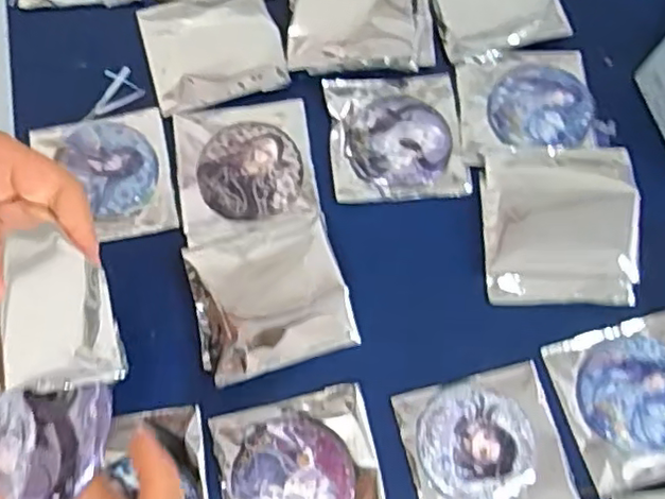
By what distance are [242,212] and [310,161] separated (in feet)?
0.20

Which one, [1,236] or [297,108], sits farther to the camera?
[297,108]

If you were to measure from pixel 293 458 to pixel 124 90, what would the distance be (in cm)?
29.0

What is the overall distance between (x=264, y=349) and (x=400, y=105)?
0.21 m

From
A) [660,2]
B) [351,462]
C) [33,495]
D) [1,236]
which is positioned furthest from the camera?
[660,2]

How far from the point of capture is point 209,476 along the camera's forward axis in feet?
1.35

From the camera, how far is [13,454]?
0.23 m

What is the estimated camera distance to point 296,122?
48.5 cm

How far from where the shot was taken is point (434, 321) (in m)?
0.45

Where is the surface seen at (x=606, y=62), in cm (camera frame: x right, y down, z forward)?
(21.3, -14.6, 53.3)

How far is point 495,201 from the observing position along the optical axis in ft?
1.55

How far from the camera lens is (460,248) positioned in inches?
18.35

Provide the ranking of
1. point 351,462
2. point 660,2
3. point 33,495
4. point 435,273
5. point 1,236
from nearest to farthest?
point 33,495 < point 1,236 < point 351,462 < point 435,273 < point 660,2

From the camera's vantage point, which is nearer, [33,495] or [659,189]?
[33,495]

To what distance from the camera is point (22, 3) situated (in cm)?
51.5

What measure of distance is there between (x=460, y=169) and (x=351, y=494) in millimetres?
234

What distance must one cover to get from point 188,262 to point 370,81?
19.2 centimetres

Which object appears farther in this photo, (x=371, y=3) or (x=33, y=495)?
(x=371, y=3)

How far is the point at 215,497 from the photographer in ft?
1.33

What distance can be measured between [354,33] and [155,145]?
0.548 ft

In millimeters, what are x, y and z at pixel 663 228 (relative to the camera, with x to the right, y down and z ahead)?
(233, -15, 484)

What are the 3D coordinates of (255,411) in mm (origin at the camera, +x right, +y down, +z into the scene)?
(-49, 103, 424)

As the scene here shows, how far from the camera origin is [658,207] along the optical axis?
1.607ft
